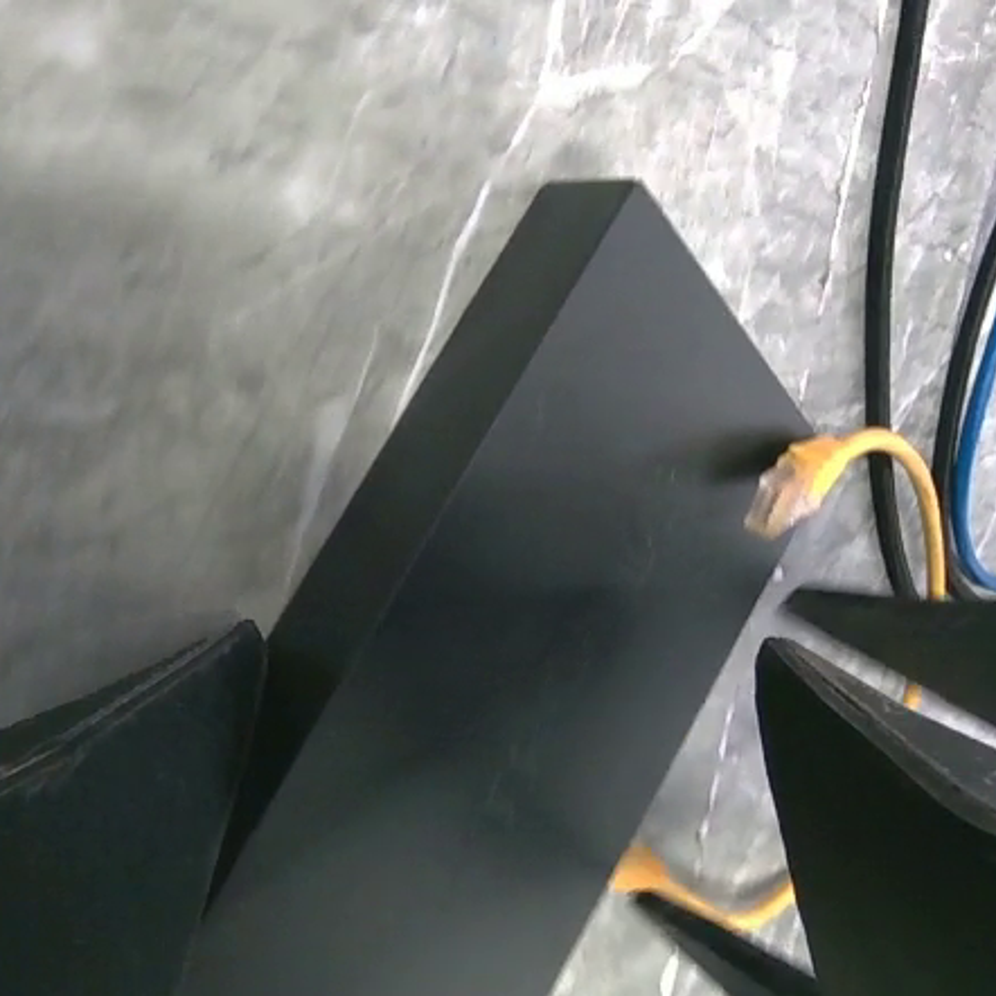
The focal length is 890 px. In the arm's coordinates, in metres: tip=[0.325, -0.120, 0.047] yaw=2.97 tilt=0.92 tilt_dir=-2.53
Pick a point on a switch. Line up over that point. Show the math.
Switch: at (499, 677)
Where the gripper would land: (470, 635)
Offset right in the picture ≈ 0.007 m
Offset up in the picture ≈ -0.010 m
Picture right, in the arm's axes = (cos(yaw), sin(yaw)) = (cos(2.97), sin(2.97)) = (-0.985, 0.171)
Picture up, in the arm's axes = (-sin(yaw), cos(yaw)) = (-0.171, -0.985)
Move = offset right × picture right + offset up × picture up = 0.007 × (-0.985, 0.171) + (-0.010) × (-0.171, -0.985) = (-0.005, 0.011) m
Goal = tip + move = (0.325, -0.120) + (-0.005, 0.011) = (0.320, -0.109) m
Length of the move = √((-0.005)² + 0.011²) = 0.012 m
Lined up to begin with (within 0.02 m)? 0.012 < 0.02, so yes
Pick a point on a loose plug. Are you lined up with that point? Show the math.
Loose plug: at (794, 485)
Where the gripper would land: (470, 635)
Offset right in the picture ≈ 0.067 m
Offset up in the picture ≈ 0.021 m
Picture right, in the arm's axes = (cos(yaw), sin(yaw)) = (cos(2.97), sin(2.97)) = (-0.985, 0.171)
Picture up, in the arm's axes = (-sin(yaw), cos(yaw)) = (-0.171, -0.985)
Move = offset right × picture right + offset up × picture up = 0.067 × (-0.985, 0.171) + 0.021 × (-0.171, -0.985) = (-0.070, -0.009) m
Goal = tip + move = (0.325, -0.120) + (-0.070, -0.009) = (0.255, -0.129) m
Length of the move = √((-0.070)² + (-0.009)²) = 0.071 m
Lined up (within 0.02 m)? 0.071 ≥ 0.02, so no
